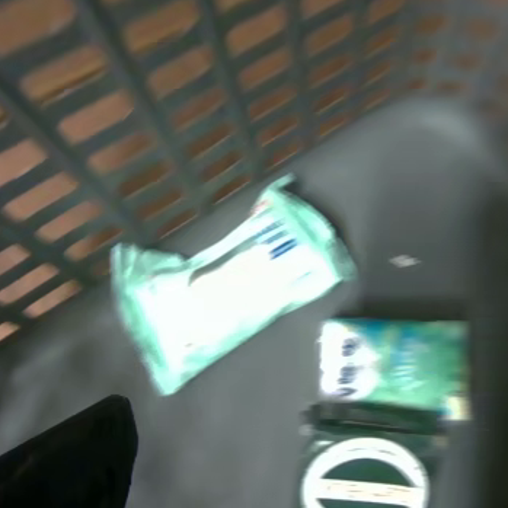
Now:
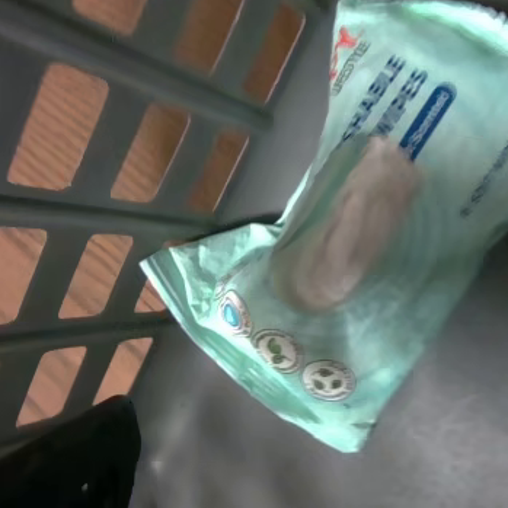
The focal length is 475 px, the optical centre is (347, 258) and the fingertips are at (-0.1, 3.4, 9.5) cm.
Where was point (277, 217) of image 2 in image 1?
[189, 257]
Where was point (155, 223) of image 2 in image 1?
[134, 231]
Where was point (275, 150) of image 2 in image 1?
[203, 225]
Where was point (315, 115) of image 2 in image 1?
[230, 218]
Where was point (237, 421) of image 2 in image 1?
[102, 358]
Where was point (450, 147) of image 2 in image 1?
[286, 263]
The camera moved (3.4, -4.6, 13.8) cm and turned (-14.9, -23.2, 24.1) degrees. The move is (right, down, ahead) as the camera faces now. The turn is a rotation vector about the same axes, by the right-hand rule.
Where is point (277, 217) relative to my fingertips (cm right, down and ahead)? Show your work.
In image 1: (189, 257)
Lens distortion: small
Corrected for the turn = (189, 257) rotated by (14.9, 23.2, -24.1) degrees = (368, 160)
Disparity in x = 368 - 277 = 91 px
Pixels from centre = 368 - 347 = 21 px
Depth = (focal length * move right - pixels from centre * move ahead) / disparity = (475 * 3.4 - 21 * 13.8) / 91 = (1615 - 289.8) / 91 = 1325.2 / 91 = 14.6 cm
Right of the camera = (x - centre x) * depth / focal length = (277 - 347) * 14.6 / 475 = -2.2 cm
Down from the camera = (y - centre y) * depth / focal length = (217 - 258) * 14.6 / 475 = -1.3 cm
From the fingertips = (right, down, depth) - fingertips = (-2.2, -1.3, 14.6) - (-0.1, 3.4, 9.5) = (-2.1, -4.7, 5.1) cm
Would the fingertips close on that exact spot? no
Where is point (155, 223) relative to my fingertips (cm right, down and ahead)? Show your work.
In image 1: (134, 231)
Lens distortion: small
Corrected for the turn = (134, 231) rotated by (14.9, 23.2, -24.1) degrees = (314, 160)
Disparity in x = 314 - 155 = 159 px
Pixels from centre = 314 - 347 = -33 px
Depth = (focal length * move right - pixels from centre * move ahead) / disparity = (475 * 3.4 - (-33) * 13.8) / 159 = (1615 - (-455.4)) / 159 = 2070.4 / 159 = 13.0 cm
Right of the camera = (x - centre x) * depth / focal length = (155 - 347) * 13.0 / 475 = -5.3 cm
Down from the camera = (y - centre y) * depth / focal length = (223 - 258) * 13.0 / 475 = -1.0 cm
From the fingertips = (right, down, depth) - fingertips = (-5.3, -1.0, 13.0) - (-0.1, 3.4, 9.5) = (-5.2, -4.4, 3.5) cm
Would the fingertips close on that exact spot? no
